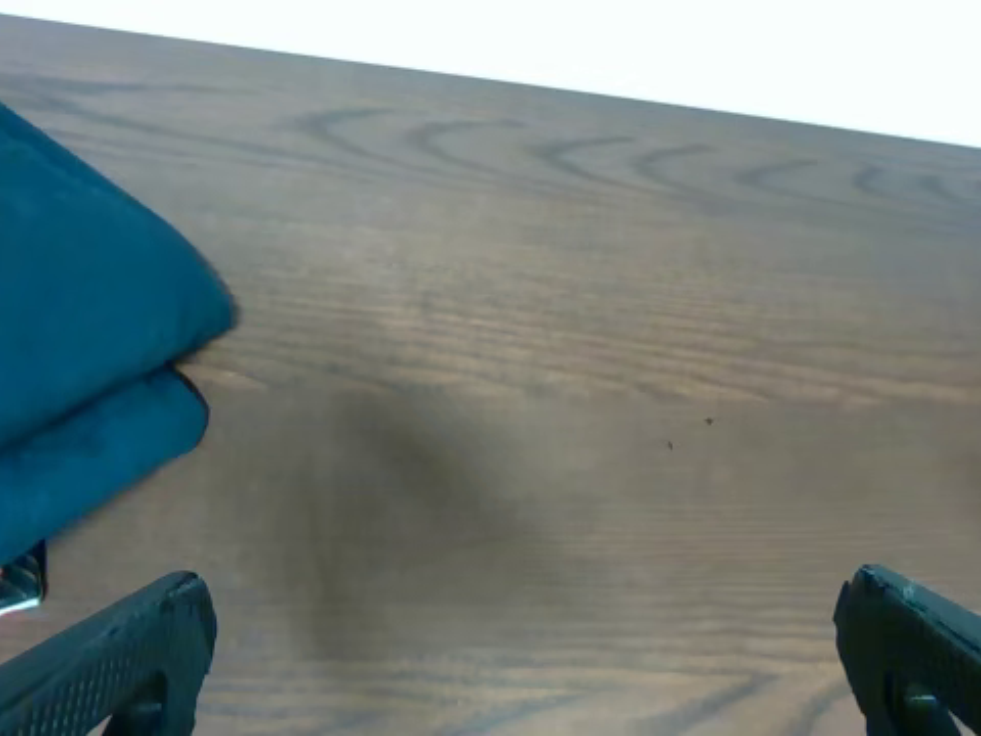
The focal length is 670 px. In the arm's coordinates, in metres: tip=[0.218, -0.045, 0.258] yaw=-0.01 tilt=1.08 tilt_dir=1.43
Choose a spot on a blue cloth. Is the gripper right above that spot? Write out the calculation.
Blue cloth: at (43, 293)
Going straight down, the gripper lands: below the image
Gap right in the image ≈ -0.191 m
Gap up in the image ≈ 0.182 m
Image right, in the arm's axes = (cos(yaw), sin(yaw)) = (cos(-0.01), sin(-0.01)) = (1.000, -0.010)
Image up, in the arm's axes = (-sin(yaw), cos(yaw)) = (0.010, 1.000)
Move = gap right × image right + gap up × image up = -0.191 × (1.000, -0.010) + 0.182 × (0.010, 1.000) = (-0.189, 0.184) m
New position = tip + move = (0.218, -0.045) + (-0.189, 0.184) = (0.029, 0.139) m
Distance to move = √((-0.189)² + 0.184²) = 0.264 m
Lined up (within 0.02 m)? 0.264 ≥ 0.02, so no
